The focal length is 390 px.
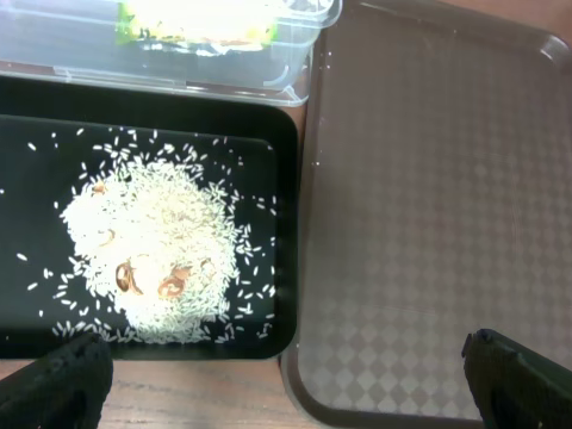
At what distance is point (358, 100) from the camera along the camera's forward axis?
362 mm

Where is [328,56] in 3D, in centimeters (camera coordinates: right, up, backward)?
(4.0, 15.1, -36.8)

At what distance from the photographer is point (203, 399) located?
0.271m

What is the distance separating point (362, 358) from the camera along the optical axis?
297 millimetres

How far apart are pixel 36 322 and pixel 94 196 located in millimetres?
96

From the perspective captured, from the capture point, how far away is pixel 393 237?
0.330 metres

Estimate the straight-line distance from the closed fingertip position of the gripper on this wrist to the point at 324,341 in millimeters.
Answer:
212

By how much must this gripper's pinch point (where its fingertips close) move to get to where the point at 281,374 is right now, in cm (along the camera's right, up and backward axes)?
(-0.2, -8.3, -18.7)

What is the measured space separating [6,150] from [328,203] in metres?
0.253

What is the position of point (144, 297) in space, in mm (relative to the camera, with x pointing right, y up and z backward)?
(-101, -60, -277)

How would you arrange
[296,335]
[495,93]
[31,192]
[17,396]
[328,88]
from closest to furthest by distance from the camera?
[17,396] → [296,335] → [31,192] → [328,88] → [495,93]

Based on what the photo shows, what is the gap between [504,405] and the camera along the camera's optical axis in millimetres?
75

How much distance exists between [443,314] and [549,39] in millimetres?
333

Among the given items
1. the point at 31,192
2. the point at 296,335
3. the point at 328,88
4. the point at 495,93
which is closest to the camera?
the point at 296,335

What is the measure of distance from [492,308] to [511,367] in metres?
0.294

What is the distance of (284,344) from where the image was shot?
0.258m

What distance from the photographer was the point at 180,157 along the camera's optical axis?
0.314 meters

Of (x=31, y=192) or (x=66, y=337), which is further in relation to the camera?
(x=31, y=192)

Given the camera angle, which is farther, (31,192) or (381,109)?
(381,109)

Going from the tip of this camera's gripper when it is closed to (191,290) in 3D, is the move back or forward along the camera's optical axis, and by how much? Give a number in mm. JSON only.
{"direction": "forward", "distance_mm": 190}

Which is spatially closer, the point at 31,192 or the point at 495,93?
the point at 31,192

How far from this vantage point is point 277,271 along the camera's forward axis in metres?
0.304

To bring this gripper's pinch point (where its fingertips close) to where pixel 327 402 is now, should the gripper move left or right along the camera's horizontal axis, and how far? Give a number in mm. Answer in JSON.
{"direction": "right", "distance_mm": 31}

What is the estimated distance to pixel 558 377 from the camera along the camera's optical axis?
0.066 m

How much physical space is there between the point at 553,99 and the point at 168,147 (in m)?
0.398

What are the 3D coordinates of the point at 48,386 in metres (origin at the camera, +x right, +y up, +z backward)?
(-0.046, -0.033, -0.074)

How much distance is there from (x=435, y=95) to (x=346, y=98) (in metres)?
0.094
